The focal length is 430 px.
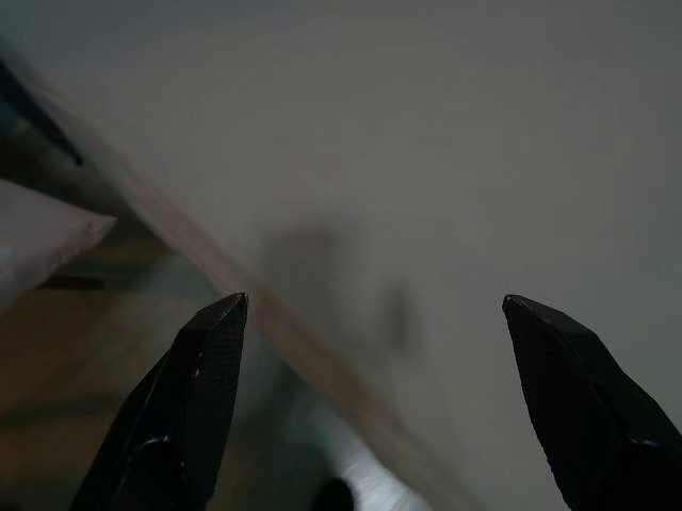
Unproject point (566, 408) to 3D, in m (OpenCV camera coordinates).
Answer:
(0.042, 0.030, 0.080)

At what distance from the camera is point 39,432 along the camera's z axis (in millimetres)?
885

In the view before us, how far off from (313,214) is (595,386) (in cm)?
20.8

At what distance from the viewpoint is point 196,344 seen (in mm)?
82

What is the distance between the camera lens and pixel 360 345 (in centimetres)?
23.7

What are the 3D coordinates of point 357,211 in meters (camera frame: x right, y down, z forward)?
(0.011, -0.023, 0.265)

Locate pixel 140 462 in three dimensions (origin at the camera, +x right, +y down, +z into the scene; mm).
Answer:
(-30, 32, 64)

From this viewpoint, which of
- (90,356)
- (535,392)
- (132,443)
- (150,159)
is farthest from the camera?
(90,356)

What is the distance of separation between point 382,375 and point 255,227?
0.116 meters

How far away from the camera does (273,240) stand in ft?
0.861

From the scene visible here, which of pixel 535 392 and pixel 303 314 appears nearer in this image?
pixel 535 392

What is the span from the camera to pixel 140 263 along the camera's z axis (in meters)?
0.800

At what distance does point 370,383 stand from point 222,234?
0.127 m

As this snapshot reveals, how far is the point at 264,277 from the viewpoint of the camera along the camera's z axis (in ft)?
0.839

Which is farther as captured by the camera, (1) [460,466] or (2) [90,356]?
(2) [90,356]

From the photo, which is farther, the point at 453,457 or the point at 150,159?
the point at 150,159

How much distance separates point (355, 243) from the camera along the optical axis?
0.842 feet

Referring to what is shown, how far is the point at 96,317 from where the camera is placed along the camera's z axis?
919mm

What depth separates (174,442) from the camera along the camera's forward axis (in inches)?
2.62

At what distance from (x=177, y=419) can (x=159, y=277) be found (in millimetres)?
796

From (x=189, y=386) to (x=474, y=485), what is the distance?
177 mm

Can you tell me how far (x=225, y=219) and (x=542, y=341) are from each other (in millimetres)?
219

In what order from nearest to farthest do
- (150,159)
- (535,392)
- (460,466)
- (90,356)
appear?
(535,392), (460,466), (150,159), (90,356)
